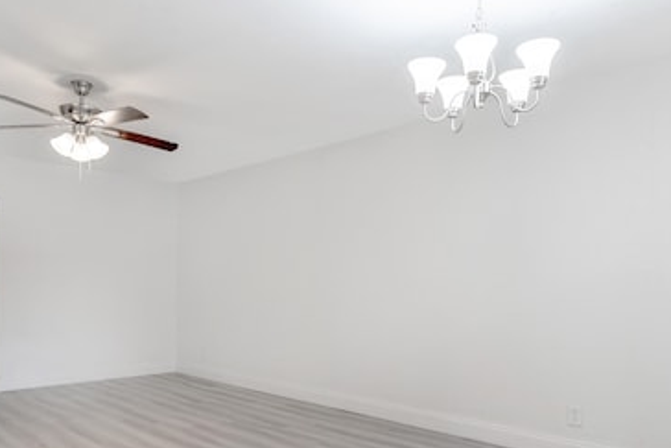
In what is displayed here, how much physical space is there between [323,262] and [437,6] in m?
3.10

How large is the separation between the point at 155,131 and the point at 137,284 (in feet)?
8.79

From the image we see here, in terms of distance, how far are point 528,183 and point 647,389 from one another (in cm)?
164

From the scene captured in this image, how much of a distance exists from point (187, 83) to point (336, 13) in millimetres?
1447

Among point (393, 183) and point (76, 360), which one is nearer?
point (393, 183)

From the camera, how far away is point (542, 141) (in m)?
4.18

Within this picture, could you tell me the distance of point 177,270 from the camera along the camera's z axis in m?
7.46

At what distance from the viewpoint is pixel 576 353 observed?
385 centimetres

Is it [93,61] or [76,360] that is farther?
[76,360]

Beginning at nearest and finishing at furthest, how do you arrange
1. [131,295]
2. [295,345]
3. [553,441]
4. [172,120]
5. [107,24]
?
1. [107,24]
2. [553,441]
3. [172,120]
4. [295,345]
5. [131,295]

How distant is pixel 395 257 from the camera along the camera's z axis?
16.4 feet

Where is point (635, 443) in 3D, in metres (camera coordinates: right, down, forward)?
(1.95, 1.45, 3.53)

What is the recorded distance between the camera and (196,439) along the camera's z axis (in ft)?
13.4

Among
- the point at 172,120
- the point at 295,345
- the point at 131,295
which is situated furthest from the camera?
the point at 131,295

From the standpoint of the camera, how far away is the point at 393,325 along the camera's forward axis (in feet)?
16.2

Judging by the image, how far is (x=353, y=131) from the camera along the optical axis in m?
5.23

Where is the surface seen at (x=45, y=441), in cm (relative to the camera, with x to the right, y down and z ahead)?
(-228, 171, 393)

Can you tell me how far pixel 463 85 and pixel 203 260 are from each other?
5.00 m

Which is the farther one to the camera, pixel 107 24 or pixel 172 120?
pixel 172 120

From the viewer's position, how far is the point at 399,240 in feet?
16.3

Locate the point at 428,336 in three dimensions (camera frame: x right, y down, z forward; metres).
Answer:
(0.80, 0.99, 4.65)

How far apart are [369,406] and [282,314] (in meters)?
1.50

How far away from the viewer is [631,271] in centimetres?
368
